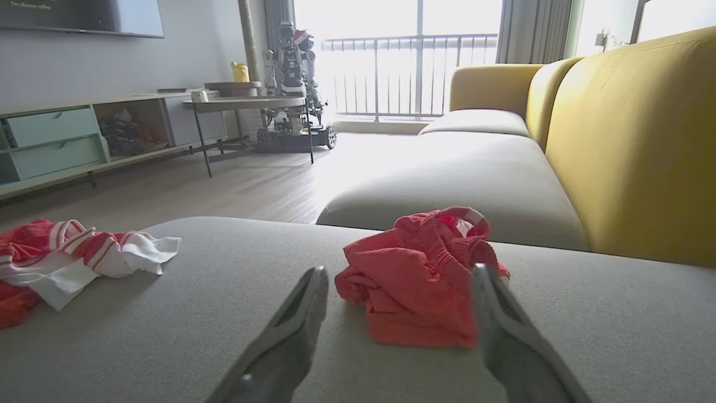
Between pixel <622, 5> and the side table at pixel <242, 105>, the lens is nearest to pixel <622, 5>.
The camera sees pixel <550, 136> at a depth of four feet.
Checking the yellow backrest at pixel <709, 139> against the red garment at pixel <414, 278>, the farther from the camera turns out to be the yellow backrest.
Between pixel <355, 52> and pixel <506, 310>, the nearer to the camera turns out to be pixel <506, 310>.
The range from the camera to pixel <409, 1> is eleven feet.
Pixel <442, 65> is at a depth of eleven feet.
From the viewpoint of this photo, pixel <653, 30> is four feet away.
